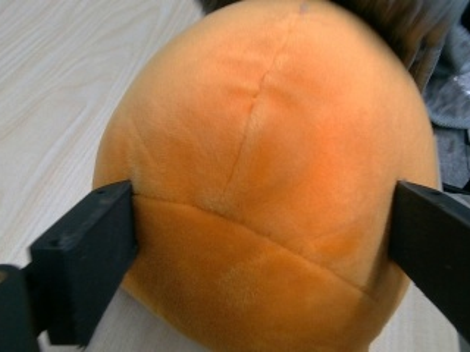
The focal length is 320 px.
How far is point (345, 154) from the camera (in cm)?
8.4
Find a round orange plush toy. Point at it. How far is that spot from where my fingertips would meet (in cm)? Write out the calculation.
Where the fingertips would meet: pixel (260, 197), depth ≈ 11.4 cm
Round orange plush toy: pixel (269, 134), depth ≈ 8.2 cm
Ahead = object depth - fingertip depth = 8.2 - 11.4 = -3.2 cm
Right of the fingertips ≈ 0.0 cm
Down from the fingertips ≈ -1.8 cm
Straight-line distance = √(ahead² + right² + down²) = √((-3.2)² + 0.0² + (-1.8)²) = 3.7 cm
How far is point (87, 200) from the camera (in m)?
0.083
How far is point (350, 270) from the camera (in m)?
0.083
